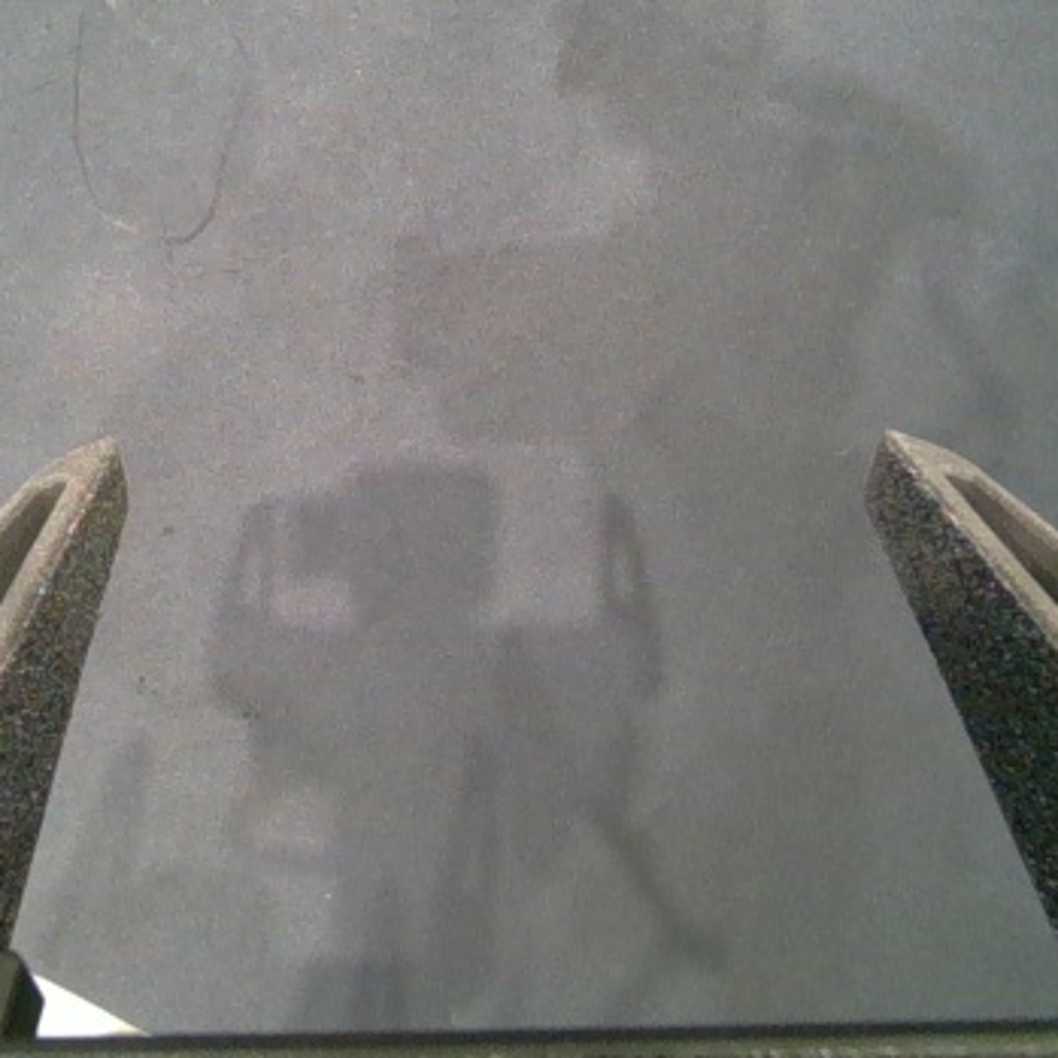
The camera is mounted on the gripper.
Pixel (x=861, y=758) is 0.0 cm above the table.
